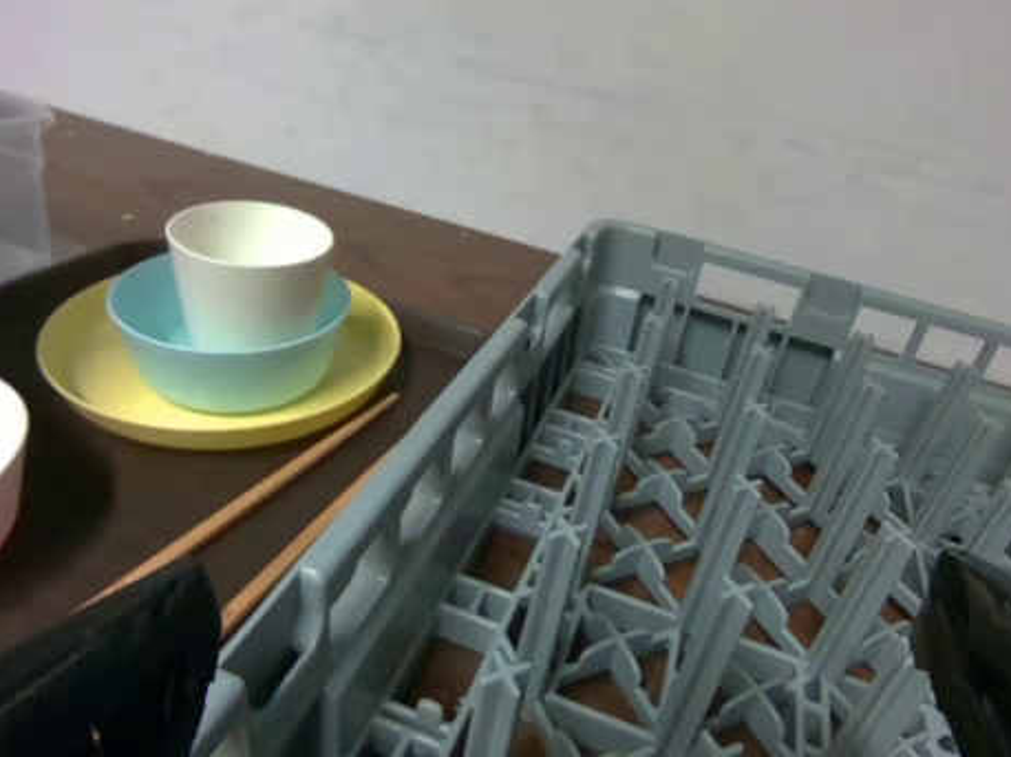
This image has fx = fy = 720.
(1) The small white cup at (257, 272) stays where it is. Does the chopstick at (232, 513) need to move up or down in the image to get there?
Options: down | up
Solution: up
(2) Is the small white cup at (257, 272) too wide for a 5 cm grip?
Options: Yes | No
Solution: Yes
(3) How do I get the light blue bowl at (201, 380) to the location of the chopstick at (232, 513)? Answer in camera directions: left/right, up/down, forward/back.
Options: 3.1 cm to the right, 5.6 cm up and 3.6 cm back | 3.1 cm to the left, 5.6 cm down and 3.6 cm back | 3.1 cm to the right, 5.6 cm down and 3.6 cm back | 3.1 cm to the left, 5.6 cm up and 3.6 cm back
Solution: 3.1 cm to the right, 5.6 cm down and 3.6 cm back
